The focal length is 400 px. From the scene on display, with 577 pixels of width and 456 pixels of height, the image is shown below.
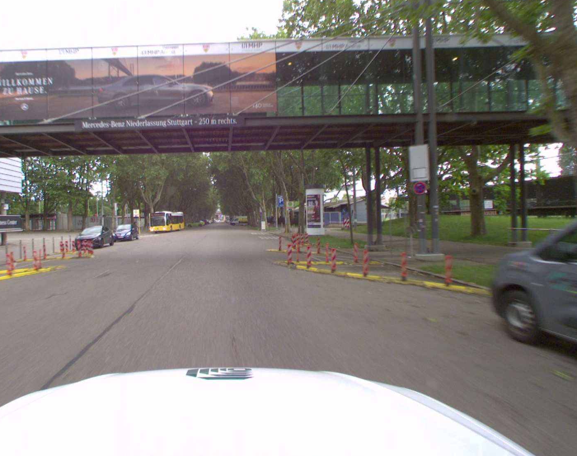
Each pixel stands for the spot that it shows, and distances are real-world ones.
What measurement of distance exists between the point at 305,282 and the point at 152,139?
9.72 metres

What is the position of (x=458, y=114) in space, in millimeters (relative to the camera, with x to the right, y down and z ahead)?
(5702, -3930, 15215)

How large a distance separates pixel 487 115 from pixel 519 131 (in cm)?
407

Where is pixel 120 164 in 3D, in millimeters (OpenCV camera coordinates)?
(-30491, -11283, 67589)

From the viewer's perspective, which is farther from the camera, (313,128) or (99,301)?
(313,128)

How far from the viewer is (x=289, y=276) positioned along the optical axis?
36.1 ft

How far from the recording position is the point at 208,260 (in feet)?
48.0

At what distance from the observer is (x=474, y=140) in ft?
68.1

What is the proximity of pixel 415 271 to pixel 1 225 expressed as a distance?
28.3m

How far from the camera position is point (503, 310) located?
6082mm

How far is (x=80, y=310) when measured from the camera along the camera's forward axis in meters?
6.51

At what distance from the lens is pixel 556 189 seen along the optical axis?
46.9 metres

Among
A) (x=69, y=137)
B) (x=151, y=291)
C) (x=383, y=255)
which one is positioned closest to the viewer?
(x=151, y=291)

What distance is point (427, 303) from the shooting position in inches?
313

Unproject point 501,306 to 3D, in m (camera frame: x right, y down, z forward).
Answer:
(2.79, 1.05, 6.14)

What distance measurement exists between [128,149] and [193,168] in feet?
166

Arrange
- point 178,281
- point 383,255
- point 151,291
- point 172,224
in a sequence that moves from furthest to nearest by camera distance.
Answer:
point 172,224 > point 383,255 > point 178,281 > point 151,291

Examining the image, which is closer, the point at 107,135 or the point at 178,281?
the point at 178,281

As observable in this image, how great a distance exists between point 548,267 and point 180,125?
11314mm

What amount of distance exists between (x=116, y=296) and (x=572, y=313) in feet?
23.4

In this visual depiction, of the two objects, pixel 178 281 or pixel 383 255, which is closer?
pixel 178 281

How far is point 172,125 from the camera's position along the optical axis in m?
13.4

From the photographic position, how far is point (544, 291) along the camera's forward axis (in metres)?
5.35
